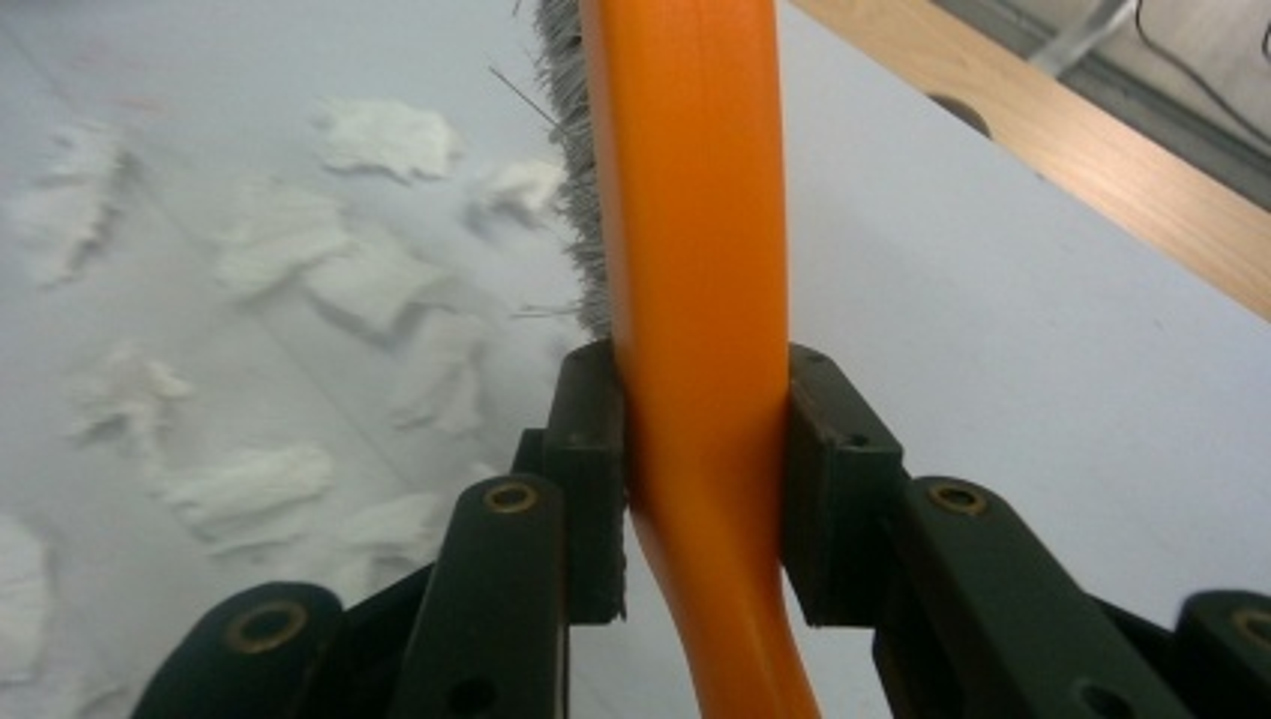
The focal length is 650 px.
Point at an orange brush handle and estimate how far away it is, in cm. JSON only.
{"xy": [681, 52], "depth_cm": 7.7}
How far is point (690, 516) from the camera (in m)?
0.09
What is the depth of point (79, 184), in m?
0.25
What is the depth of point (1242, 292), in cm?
30.4
